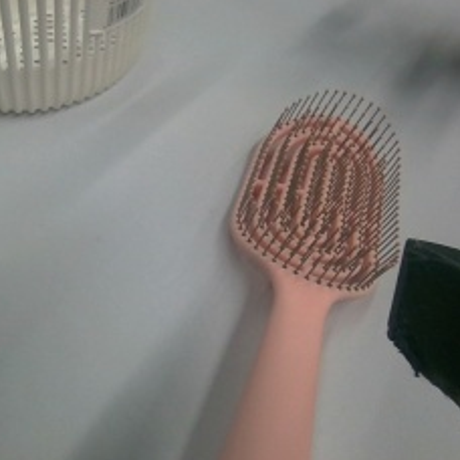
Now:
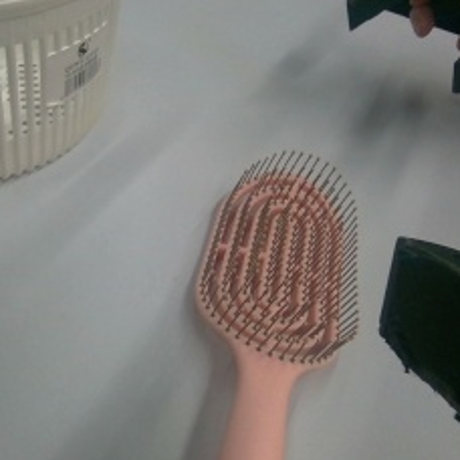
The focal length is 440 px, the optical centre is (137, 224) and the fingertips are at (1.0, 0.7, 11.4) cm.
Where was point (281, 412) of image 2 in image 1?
[316, 335]
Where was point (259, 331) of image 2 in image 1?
[295, 257]
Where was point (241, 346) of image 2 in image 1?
[277, 268]
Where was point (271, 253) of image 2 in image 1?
[309, 189]
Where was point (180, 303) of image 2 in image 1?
[215, 233]
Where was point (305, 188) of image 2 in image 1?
[346, 130]
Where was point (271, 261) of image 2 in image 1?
[309, 196]
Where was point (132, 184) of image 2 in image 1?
[169, 123]
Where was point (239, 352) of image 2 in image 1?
[275, 273]
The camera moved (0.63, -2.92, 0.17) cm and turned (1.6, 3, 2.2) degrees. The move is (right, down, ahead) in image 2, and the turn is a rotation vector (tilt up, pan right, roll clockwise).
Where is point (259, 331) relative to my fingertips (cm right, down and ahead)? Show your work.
In image 1: (295, 257)
Lens distortion: small
Without the rotation = (295, 257) rotated by (-1.6, -3, -2.2) degrees = (271, 263)
Shift in y = 263 - 331 = -68 px
Pixels from centre = 263 - 224 = 39 px
Depth = (focal length × move down - pixels from centre × move ahead) / shift = (440 × (-2.92) - 39 × 0.17) / (-68) = (-1284.8 - 6.63) / (-68) = -1291.43 / (-68) = 19.0 cm
Right of the camera = (x - centre x) × depth / focal length = (259 - 137) × 19.0 / 440 = 5.3 cm
Down from the camera = (y - centre y) × depth / focal length = (331 - 224) × 19.0 / 440 = 4.6 cm
Offset = (right, down, depth) - fingertips = (5.3, 4.6, 19.0) - (1.0, 0.7, 11.4) = (4.3, 3.9, 7.6) cm
Is that point where the fingertips would close? no
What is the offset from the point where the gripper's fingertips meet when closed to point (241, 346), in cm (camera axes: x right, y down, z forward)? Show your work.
In image 1: (277, 268)
Lens distortion: small
Without the rotation = (277, 268) rotated by (-1.6, -3, -2.2) degrees = (254, 275)
Shift in y = 275 - 346 = -71 px
Pixels from centre = 275 - 224 = 51 px
Depth = (focal length × move down - pixels from centre × move ahead) / shift = (440 × (-2.92) - 51 × 0.17) / (-71) = (-1284.8 - 8.67) / (-71) = -1293.47 / (-71) = 18.2 cm
Right of the camera = (x - centre x) × depth / focal length = (241 - 137) × 18.2 / 440 = 4.3 cm
Down from the camera = (y - centre y) × depth / focal length = (346 - 224) × 18.2 / 440 = 5.0 cm
Offset = (right, down, depth) - fingertips = (4.3, 5.0, 18.2) - (1.0, 0.7, 11.4) = (3.3, 4.3, 6.8) cm
Is that point where the fingertips would close? no
